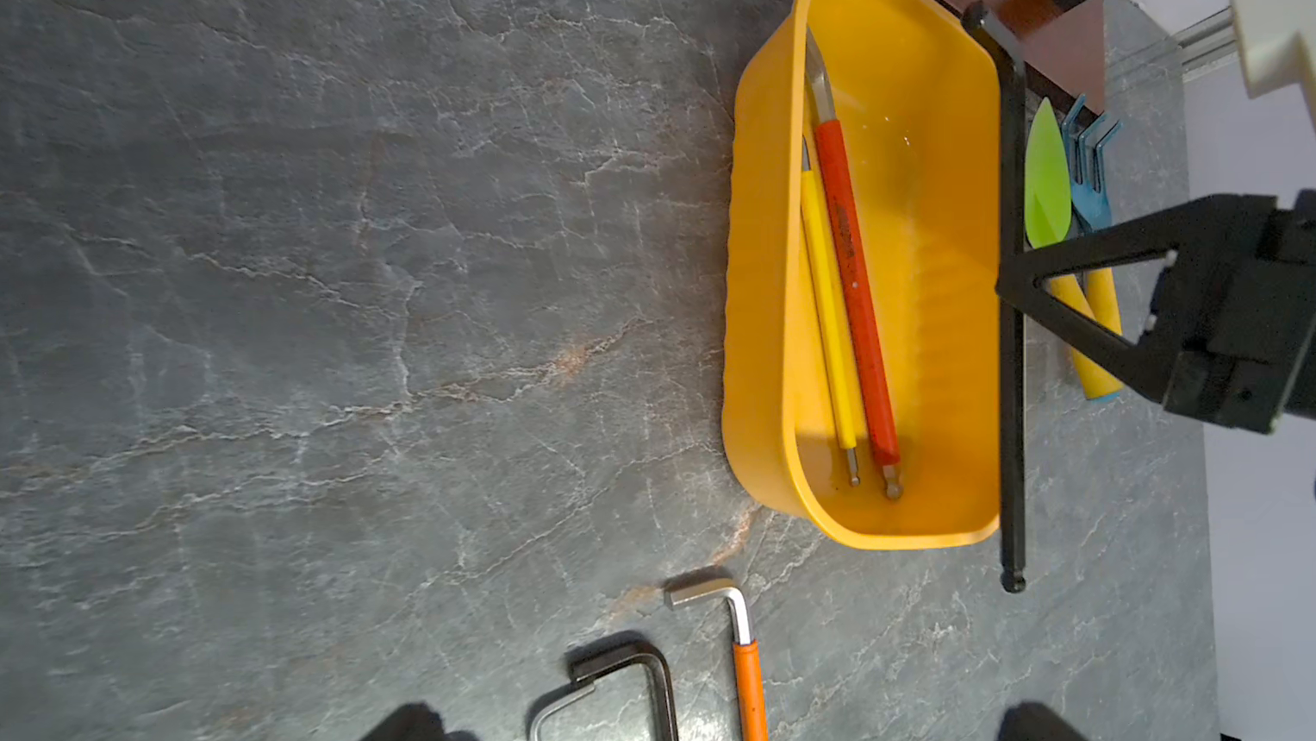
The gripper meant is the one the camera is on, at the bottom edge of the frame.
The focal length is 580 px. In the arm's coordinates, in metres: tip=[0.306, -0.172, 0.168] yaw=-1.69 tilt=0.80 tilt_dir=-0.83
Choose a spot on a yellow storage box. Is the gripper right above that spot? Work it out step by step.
Yellow storage box: pixel (759, 297)
Where the gripper would land: (488, 585)
Error right in the image ≈ 0.095 m
Error up in the image ≈ 0.109 m
Image right, in the arm's axes = (cos(yaw), sin(yaw)) = (cos(-1.69), sin(-1.69)) = (-0.119, -0.993)
Image up, in the arm's axes = (-sin(yaw), cos(yaw)) = (0.993, -0.119)
Move = error right × image right + error up × image up = 0.095 × (-0.119, -0.993) + 0.109 × (0.993, -0.119) = (0.097, -0.107) m
New position = tip + move = (0.306, -0.172) + (0.097, -0.107) = (0.403, -0.279) m
Length of the move = √(0.097² + (-0.107)²) = 0.144 m
Lined up (within 0.02 m)? 0.144 ≥ 0.02, so no
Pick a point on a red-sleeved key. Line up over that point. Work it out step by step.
Red-sleeved key: pixel (858, 297)
Where the gripper would land: (488, 585)
Error right in the image ≈ 0.180 m
Error up in the image ≈ 0.127 m
Image right, in the arm's axes = (cos(yaw), sin(yaw)) = (cos(-1.69), sin(-1.69)) = (-0.119, -0.993)
Image up, in the arm's axes = (-sin(yaw), cos(yaw)) = (0.993, -0.119)
Move = error right × image right + error up × image up = 0.180 × (-0.119, -0.993) + 0.127 × (0.993, -0.119) = (0.105, -0.194) m
New position = tip + move = (0.306, -0.172) + (0.105, -0.194) = (0.411, -0.366) m
Length of the move = √(0.105² + (-0.194)²) = 0.221 m
Already lined up (within 0.02 m)? 0.221 ≥ 0.02, so no
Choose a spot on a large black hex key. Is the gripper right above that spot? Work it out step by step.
Large black hex key: pixel (1013, 396)
Where the gripper would land: (488, 585)
Error right in the image ≈ 0.181 m
Error up in the image ≈ 0.069 m
Image right, in the arm's axes = (cos(yaw), sin(yaw)) = (cos(-1.69), sin(-1.69)) = (-0.119, -0.993)
Image up, in the arm's axes = (-sin(yaw), cos(yaw)) = (0.993, -0.119)
Move = error right × image right + error up × image up = 0.181 × (-0.119, -0.993) + 0.069 × (0.993, -0.119) = (0.047, -0.188) m
New position = tip + move = (0.306, -0.172) + (0.047, -0.188) = (0.353, -0.360) m
Length of the move = √(0.047² + (-0.188)²) = 0.194 m
Lined up (within 0.02 m)? 0.194 ≥ 0.02, so no
